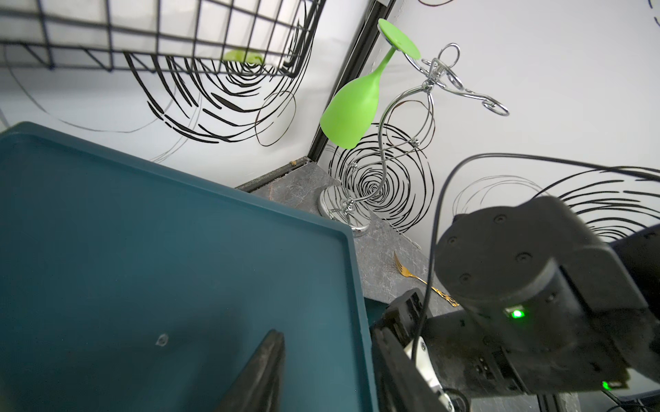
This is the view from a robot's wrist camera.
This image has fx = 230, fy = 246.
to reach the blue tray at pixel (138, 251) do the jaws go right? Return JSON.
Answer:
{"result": false}
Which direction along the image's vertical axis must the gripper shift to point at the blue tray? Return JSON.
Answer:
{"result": "up"}
